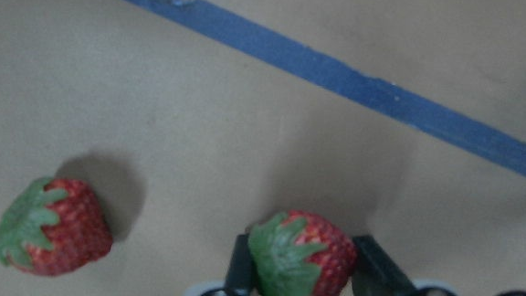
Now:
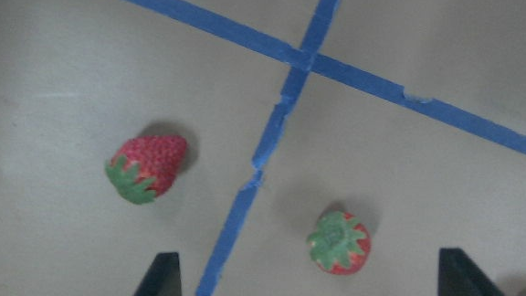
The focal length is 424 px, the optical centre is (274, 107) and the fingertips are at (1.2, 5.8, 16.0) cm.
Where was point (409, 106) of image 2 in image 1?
[155, 9]
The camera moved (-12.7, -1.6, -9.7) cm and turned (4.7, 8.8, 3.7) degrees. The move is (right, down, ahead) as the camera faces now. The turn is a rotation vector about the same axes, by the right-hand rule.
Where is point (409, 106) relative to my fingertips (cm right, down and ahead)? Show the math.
Same point in image 1: (155, 9)
Lens distortion: small
Corrected for the turn = (155, 9) rotated by (-4.7, -8.8, -3.7) degrees = (78, 51)
Disparity in x = 78 − 409 = -331 px
Pixels from centre = 78 − 274 = -196 px
Depth = (focal length × move right − pixels from centre × move ahead) / disparity = (424 × (-12.7) − (-196) × (-9.7)) / (-331) = (-5384.8 − 1901.2) / (-331) = -7286 / (-331) = 22.0 cm
Right of the camera = (x − centre x) × depth / focal length = (409 − 274) × 22.0 / 424 = 7.0 cm
Down from the camera = (y − centre y) × depth / focal length = (106 − 107) × 22.0 / 424 = -0.1 cm
Offset = (right, down, depth) − fingertips = (7.0, -0.1, 22.0) − (1.2, 5.8, 16.0) = (5.8, -5.9, 6.0) cm
Is that point where the fingertips would close? no
